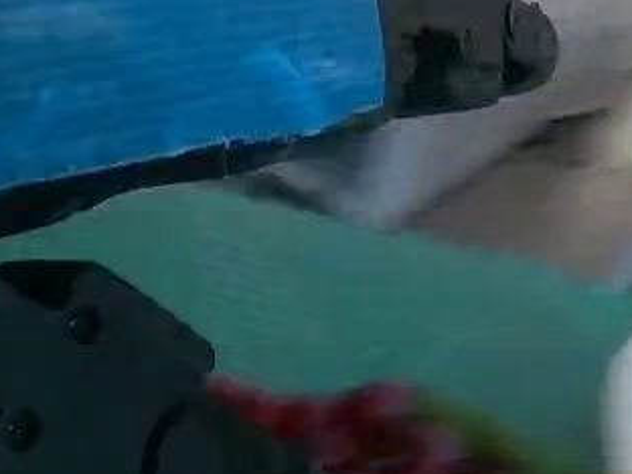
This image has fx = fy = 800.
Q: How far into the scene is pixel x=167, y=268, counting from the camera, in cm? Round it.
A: Around 37 centimeters.
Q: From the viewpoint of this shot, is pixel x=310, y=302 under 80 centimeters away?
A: Yes.
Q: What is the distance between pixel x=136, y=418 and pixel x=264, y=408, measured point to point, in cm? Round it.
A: Roughly 16 centimeters in a straight line.
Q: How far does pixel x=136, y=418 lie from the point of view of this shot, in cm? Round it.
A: Looks like 9 centimeters.
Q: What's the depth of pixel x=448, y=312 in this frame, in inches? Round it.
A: Looks like 16 inches.
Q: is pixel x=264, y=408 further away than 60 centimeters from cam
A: No.
